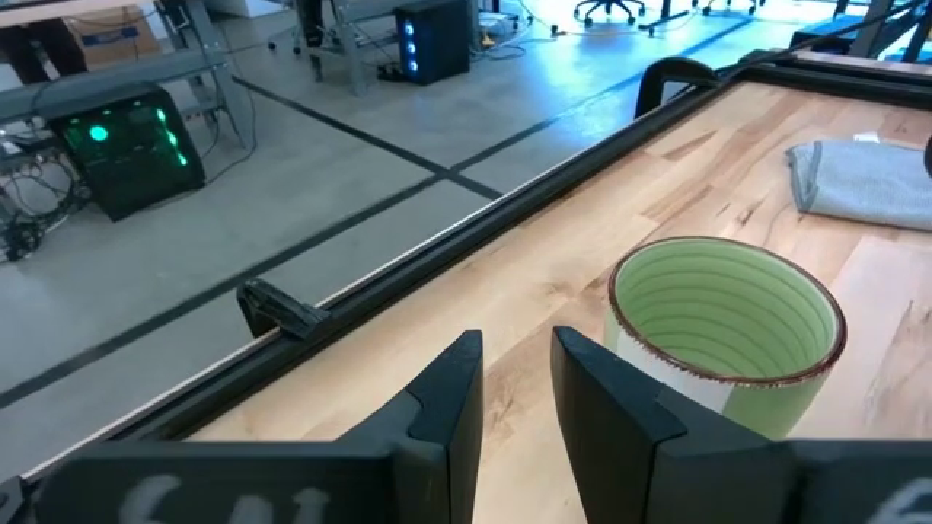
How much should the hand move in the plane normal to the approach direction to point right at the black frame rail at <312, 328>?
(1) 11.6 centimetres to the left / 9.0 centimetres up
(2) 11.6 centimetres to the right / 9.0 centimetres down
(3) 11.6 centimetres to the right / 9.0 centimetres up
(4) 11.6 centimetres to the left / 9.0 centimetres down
(4) 11.6 centimetres to the left / 9.0 centimetres down
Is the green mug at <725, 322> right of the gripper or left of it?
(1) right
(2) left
(1) right
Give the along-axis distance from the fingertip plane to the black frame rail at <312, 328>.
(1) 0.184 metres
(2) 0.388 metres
(1) 0.184 metres
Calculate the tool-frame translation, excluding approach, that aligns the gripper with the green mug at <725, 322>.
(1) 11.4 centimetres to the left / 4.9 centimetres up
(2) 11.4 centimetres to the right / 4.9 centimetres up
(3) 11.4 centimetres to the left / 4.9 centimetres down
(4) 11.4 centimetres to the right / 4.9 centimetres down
(4) 11.4 centimetres to the right / 4.9 centimetres down
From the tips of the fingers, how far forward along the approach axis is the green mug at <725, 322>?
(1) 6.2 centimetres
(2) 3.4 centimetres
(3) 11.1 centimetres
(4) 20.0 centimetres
(3) 11.1 centimetres
